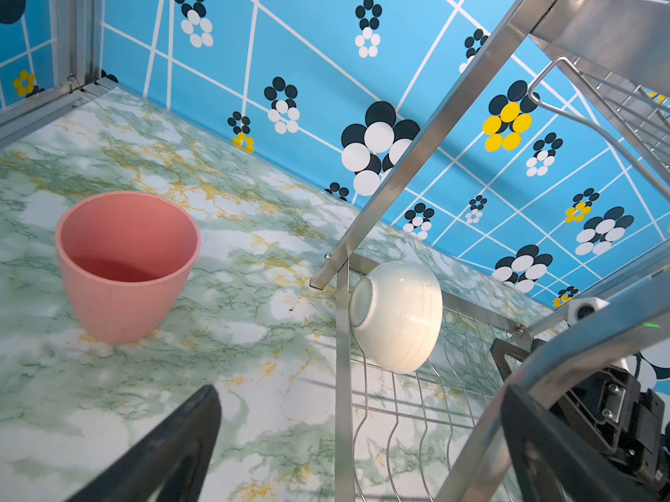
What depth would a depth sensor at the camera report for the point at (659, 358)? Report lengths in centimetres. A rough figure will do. 66cm
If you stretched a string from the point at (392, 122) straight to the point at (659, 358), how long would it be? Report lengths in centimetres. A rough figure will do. 84cm
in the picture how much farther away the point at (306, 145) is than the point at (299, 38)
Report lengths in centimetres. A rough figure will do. 11cm
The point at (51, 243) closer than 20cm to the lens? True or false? False
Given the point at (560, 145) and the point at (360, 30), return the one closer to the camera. The point at (360, 30)
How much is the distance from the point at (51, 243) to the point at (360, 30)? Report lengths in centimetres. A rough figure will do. 45cm
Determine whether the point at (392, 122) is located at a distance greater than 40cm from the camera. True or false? True
